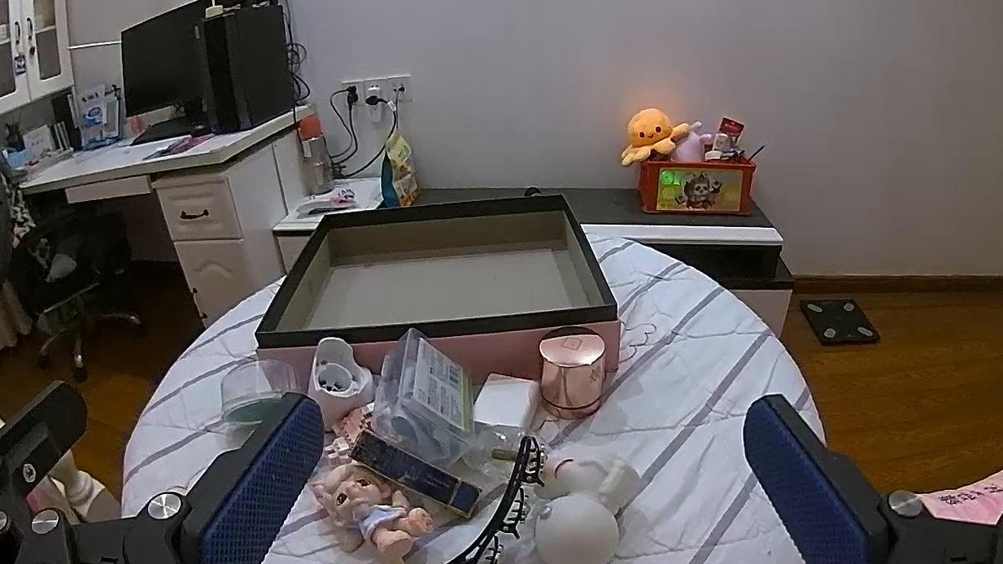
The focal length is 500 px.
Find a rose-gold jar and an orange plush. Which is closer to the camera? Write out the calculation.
Rose-gold jar: pixel (572, 371), depth ≈ 32.8 cm
Orange plush: pixel (650, 130), depth ≈ 136.5 cm
Depths: 32.8 < 136.5
Answer: rose-gold jar
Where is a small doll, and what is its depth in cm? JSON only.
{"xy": [370, 508], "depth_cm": 24.0}
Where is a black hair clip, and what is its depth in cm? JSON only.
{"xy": [496, 521], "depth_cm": 24.4}
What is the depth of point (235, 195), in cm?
118.5
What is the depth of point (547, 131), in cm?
156.3
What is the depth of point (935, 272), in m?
1.630
